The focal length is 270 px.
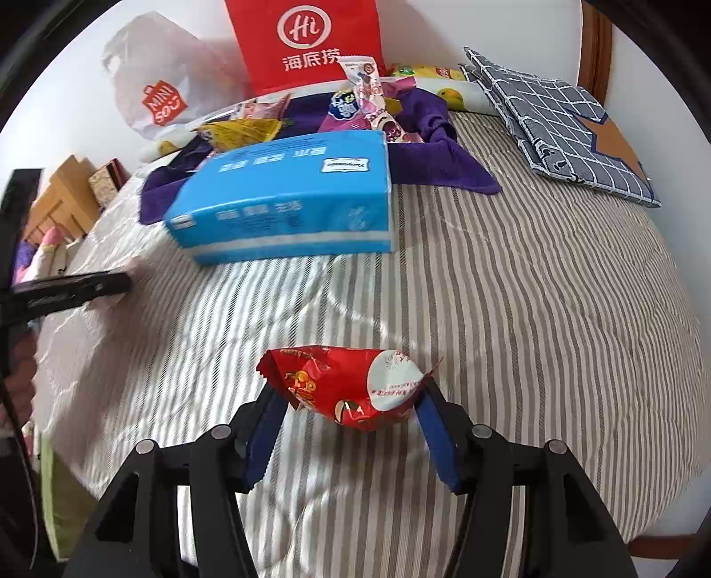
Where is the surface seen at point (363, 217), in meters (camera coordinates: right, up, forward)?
(0.007, 0.051, 0.148)

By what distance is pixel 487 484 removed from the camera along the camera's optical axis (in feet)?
0.170

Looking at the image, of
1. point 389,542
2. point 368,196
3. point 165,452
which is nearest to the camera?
point 165,452

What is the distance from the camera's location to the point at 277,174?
14.6 centimetres

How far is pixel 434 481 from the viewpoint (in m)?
0.108

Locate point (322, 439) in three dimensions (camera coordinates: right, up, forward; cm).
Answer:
(-1.4, -6.5, 12.5)

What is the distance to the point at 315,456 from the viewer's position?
121mm

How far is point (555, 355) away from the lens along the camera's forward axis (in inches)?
5.01

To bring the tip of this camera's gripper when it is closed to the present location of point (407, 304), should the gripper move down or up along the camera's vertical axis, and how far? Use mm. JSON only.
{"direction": "up", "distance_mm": 39}

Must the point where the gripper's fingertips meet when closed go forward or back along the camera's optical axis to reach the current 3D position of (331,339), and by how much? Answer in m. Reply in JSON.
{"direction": "forward", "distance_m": 0.022}

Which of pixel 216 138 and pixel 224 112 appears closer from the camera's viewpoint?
pixel 216 138

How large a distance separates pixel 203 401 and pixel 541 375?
0.646ft

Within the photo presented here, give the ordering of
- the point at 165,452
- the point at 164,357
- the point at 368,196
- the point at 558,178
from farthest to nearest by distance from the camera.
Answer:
the point at 558,178, the point at 164,357, the point at 368,196, the point at 165,452

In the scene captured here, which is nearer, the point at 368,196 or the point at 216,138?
the point at 368,196

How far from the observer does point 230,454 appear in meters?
0.068

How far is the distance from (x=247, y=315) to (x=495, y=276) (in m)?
0.162

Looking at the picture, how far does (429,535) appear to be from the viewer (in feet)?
0.306

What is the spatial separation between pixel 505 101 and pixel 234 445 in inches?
15.87

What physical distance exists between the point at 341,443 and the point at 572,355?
0.144m

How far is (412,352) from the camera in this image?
14.2cm

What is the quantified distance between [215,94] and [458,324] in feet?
1.692

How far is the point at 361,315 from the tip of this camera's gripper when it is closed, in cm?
4.3

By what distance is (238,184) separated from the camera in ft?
0.486

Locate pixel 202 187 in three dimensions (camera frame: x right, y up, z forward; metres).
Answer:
(-0.102, 0.084, 0.156)

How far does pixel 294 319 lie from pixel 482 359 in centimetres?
10.9

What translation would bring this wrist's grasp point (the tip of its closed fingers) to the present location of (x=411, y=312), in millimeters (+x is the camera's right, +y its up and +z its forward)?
(34, 35, 25)

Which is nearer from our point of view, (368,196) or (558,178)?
(368,196)
